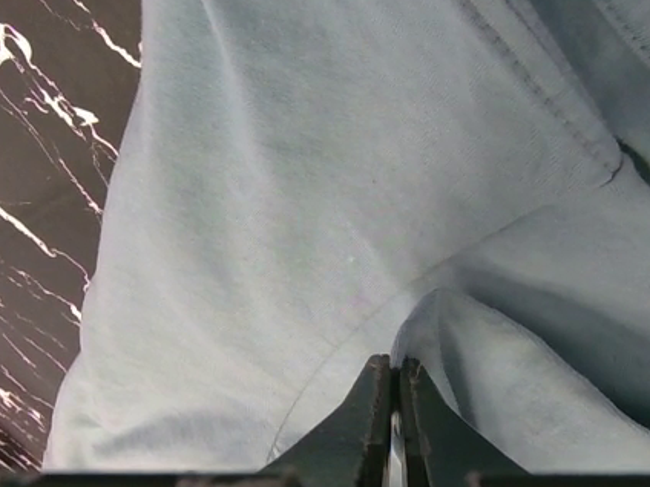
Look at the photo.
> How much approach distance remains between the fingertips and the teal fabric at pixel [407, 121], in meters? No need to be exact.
0.04 meters
